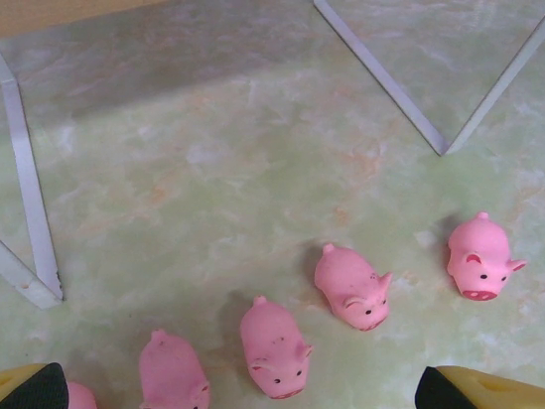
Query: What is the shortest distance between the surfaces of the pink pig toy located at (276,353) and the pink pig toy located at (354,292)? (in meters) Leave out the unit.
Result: 0.024
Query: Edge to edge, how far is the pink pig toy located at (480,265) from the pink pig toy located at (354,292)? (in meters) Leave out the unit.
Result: 0.044
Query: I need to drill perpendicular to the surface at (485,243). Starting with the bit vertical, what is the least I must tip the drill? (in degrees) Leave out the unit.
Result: 7
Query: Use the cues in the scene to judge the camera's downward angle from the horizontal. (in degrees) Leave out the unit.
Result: 56
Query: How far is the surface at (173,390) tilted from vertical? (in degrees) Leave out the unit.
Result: 89
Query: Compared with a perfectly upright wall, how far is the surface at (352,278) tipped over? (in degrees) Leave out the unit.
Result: 83
